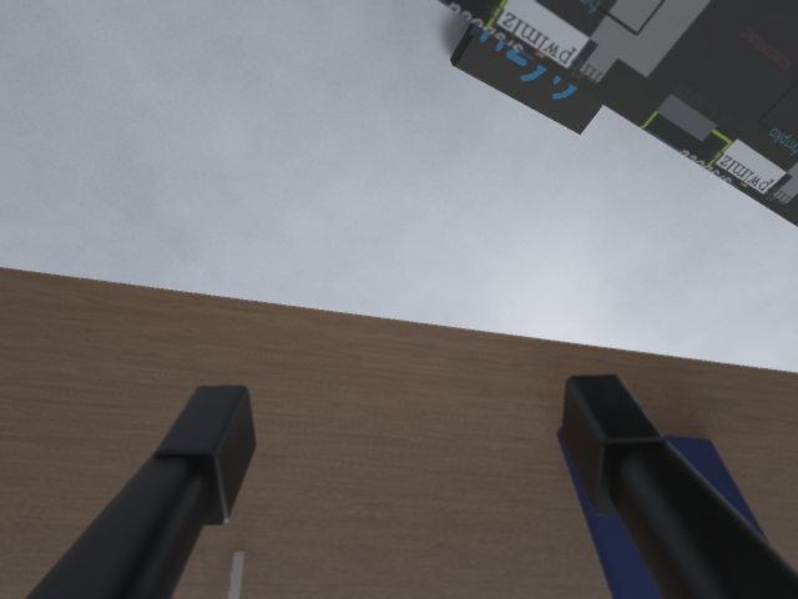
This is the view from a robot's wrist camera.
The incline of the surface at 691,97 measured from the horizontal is 0 deg.
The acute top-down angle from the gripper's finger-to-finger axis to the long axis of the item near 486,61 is 30 deg.
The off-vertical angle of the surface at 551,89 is 90 deg.
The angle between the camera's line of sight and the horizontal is 48 deg.
